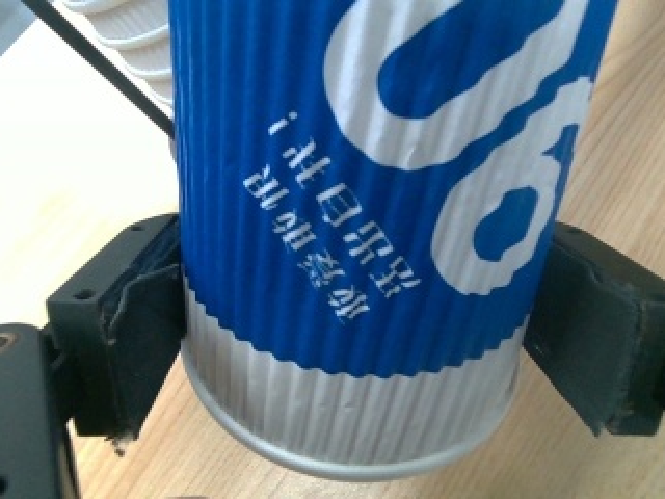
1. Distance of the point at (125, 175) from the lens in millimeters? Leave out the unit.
246
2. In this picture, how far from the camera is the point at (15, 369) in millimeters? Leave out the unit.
59
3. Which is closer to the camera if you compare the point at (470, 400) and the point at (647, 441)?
point at (470, 400)
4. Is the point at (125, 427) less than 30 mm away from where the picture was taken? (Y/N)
N
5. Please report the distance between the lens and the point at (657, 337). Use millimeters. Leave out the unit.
69
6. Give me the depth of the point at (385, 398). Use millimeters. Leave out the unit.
72
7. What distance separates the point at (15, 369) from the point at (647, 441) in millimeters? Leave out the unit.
131
